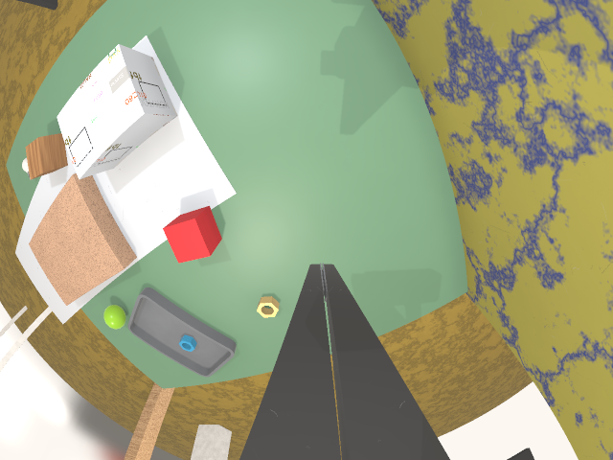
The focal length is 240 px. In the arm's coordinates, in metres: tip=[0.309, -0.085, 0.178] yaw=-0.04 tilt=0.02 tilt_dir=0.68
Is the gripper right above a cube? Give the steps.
Cube: pixel (193, 235)
Where the gripper would land: (311, 199)
Error right in the image ≈ -0.119 m
Error up in the image ≈ -0.024 m
Image right, in the arm's axes = (cos(yaw), sin(yaw)) = (cos(-0.04), sin(-0.04)) = (0.999, -0.040)
Image up, in the arm's axes = (-sin(yaw), cos(yaw)) = (0.040, 0.999)
Move = error right × image right + error up × image up = -0.119 × (0.999, -0.040) + (-0.024) × (0.040, 0.999) = (-0.120, -0.019) m
Target = tip + move = (0.309, -0.085) + (-0.120, -0.019) = (0.189, -0.104) m
Length of the move = √((-0.120)² + (-0.019)²) = 0.121 m
Lined up (within 0.02 m)? 0.121 ≥ 0.02, so no
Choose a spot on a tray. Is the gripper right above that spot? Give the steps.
Tray: pixel (172, 332)
Where the gripper would land: (311, 199)
Error right in the image ≈ -0.226 m
Error up in the image ≈ -0.220 m
Image right, in the arm's axes = (cos(yaw), sin(yaw)) = (cos(-0.04), sin(-0.04)) = (0.999, -0.040)
Image up, in the arm's axes = (-sin(yaw), cos(yaw)) = (0.040, 0.999)
Move = error right × image right + error up × image up = -0.226 × (0.999, -0.040) + (-0.220) × (0.040, 0.999) = (-0.235, -0.211) m
Target = tip + move = (0.309, -0.085) + (-0.235, -0.211) = (0.074, -0.296) m
Length of the move = √((-0.235)² + (-0.211)²) = 0.316 m
Lined up (within 0.02 m)? 0.316 ≥ 0.02, so no
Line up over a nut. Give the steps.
Nut: pixel (266, 310)
Where the gripper would land: (311, 199)
Error right in the image ≈ -0.057 m
Error up in the image ≈ -0.151 m
Image right, in the arm's axes = (cos(yaw), sin(yaw)) = (cos(-0.04), sin(-0.04)) = (0.999, -0.040)
Image up, in the arm's axes = (-sin(yaw), cos(yaw)) = (0.040, 0.999)
Move = error right × image right + error up × image up = -0.057 × (0.999, -0.040) + (-0.151) × (0.040, 0.999) = (-0.063, -0.149) m
Target = tip + move = (0.309, -0.085) + (-0.063, -0.149) = (0.246, -0.234) m
Length of the move = √((-0.063)² + (-0.149)²) = 0.162 m
Already lined up (within 0.02 m)? 0.162 ≥ 0.02, so no
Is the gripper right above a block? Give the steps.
Block: pixel (52, 155)
Where the gripper would land: (311, 199)
Error right in the image ≈ -0.364 m
Error up in the image ≈ 0.089 m
Image right, in the arm's axes = (cos(yaw), sin(yaw)) = (cos(-0.04), sin(-0.04)) = (0.999, -0.040)
Image up, in the arm's axes = (-sin(yaw), cos(yaw)) = (0.040, 0.999)
Move = error right × image right + error up × image up = -0.364 × (0.999, -0.040) + 0.089 × (0.040, 0.999) = (-0.360, 0.103) m
Target = tip + move = (0.309, -0.085) + (-0.360, 0.103) = (-0.051, 0.018) m
Length of the move = √((-0.360)² + 0.103²) = 0.374 m
Lined up (within 0.02 m)? 0.374 ≥ 0.02, so no
